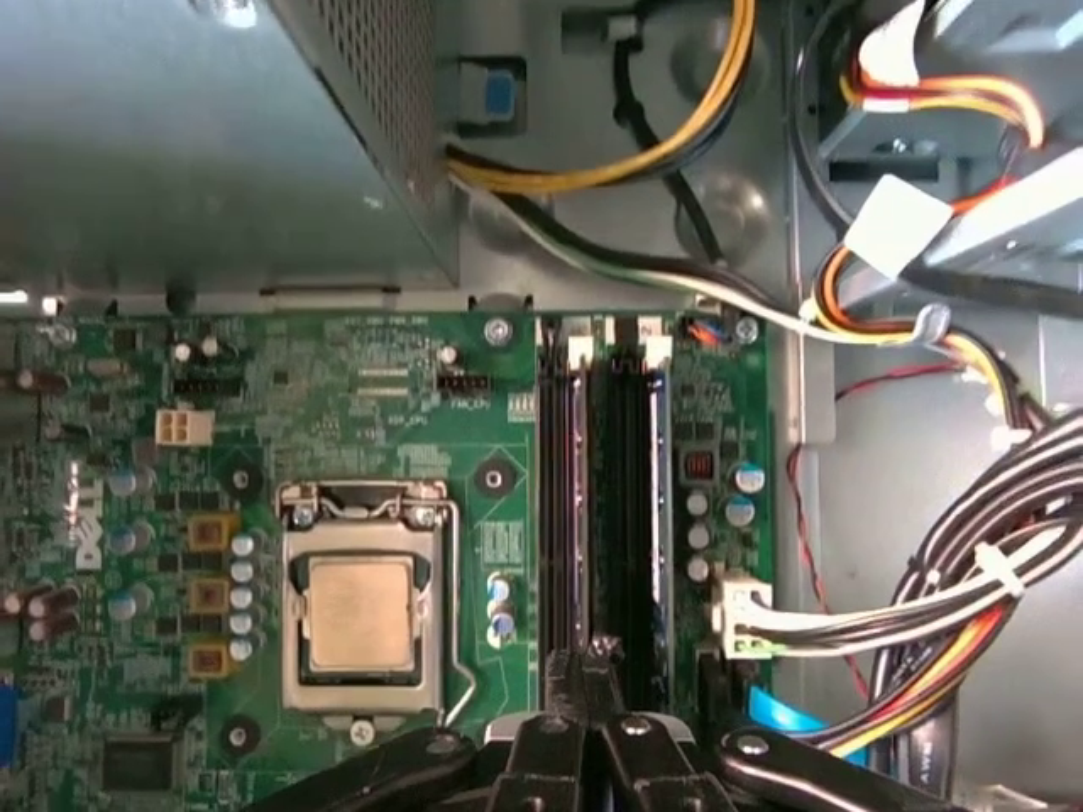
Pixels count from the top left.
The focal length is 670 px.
the processor socket at <359, 611> aperture needed: 0.046 m
length estimate for the processor socket at <359, 611>: 0.067 m
